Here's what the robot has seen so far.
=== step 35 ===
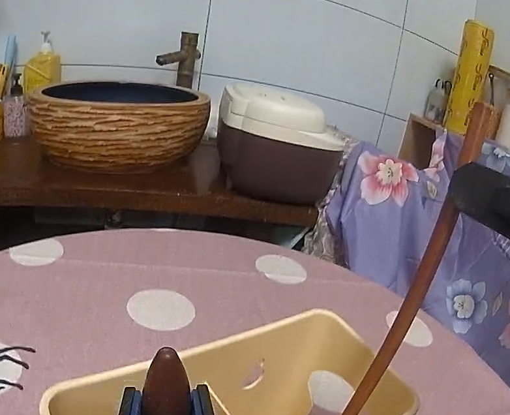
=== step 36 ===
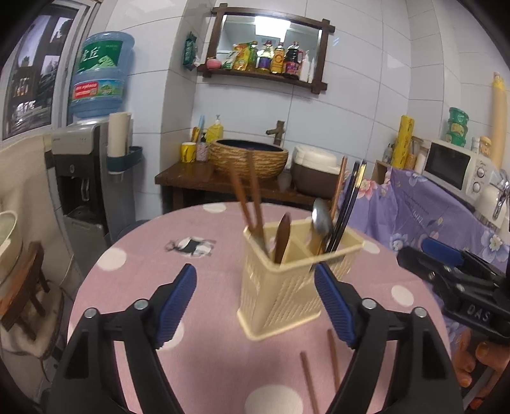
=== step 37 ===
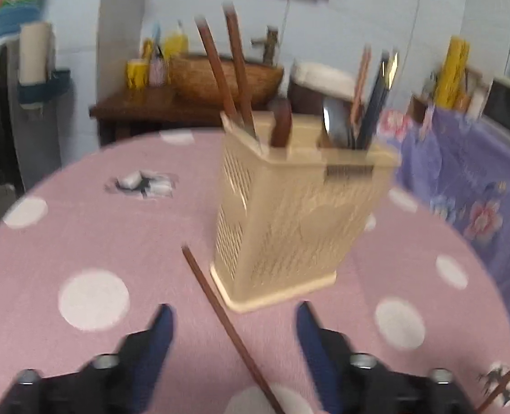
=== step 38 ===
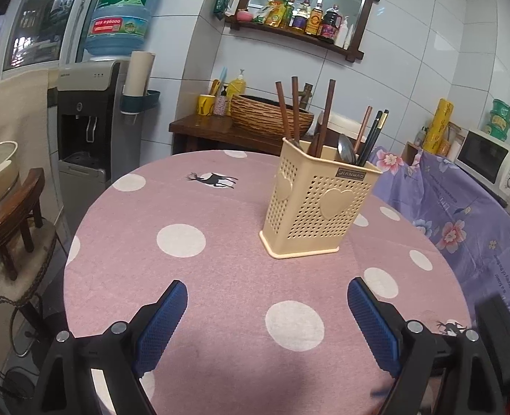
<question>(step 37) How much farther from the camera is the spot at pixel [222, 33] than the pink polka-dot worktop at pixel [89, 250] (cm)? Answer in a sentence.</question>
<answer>The spot at pixel [222, 33] sits 73.0 cm further back.</answer>
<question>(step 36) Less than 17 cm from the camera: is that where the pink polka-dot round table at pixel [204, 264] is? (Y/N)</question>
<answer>N</answer>
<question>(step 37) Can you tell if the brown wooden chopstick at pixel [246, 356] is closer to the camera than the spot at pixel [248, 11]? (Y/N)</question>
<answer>Y</answer>
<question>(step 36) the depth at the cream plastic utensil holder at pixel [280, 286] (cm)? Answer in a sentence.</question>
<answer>I'd say 18.2 cm.</answer>
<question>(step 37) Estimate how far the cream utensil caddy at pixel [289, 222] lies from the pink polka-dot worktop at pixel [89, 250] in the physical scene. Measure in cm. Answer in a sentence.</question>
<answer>It comes to 21.6 cm.</answer>
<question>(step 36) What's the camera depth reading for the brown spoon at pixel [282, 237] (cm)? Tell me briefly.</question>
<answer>22.6 cm, roughly.</answer>
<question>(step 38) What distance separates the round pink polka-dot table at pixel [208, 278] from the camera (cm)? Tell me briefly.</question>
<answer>25.7 cm.</answer>
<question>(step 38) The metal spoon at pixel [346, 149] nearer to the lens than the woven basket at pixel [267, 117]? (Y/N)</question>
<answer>Y</answer>
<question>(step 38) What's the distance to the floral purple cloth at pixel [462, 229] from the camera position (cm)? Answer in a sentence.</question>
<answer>I'd estimate 62.0 cm.</answer>
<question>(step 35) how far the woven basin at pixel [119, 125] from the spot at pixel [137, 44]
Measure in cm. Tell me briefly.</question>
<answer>45.7 cm or so.</answer>
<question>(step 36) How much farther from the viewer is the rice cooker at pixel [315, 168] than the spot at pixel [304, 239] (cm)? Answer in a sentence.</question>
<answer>My estimate is 46.2 cm.</answer>
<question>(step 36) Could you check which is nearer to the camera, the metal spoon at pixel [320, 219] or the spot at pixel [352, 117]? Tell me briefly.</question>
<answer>The metal spoon at pixel [320, 219], it seems.</answer>
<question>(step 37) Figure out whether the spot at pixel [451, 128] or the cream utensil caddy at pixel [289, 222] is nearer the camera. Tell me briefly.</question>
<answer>The cream utensil caddy at pixel [289, 222], it seems.</answer>
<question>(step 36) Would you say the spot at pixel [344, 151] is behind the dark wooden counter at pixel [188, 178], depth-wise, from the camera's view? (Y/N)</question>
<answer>Y</answer>
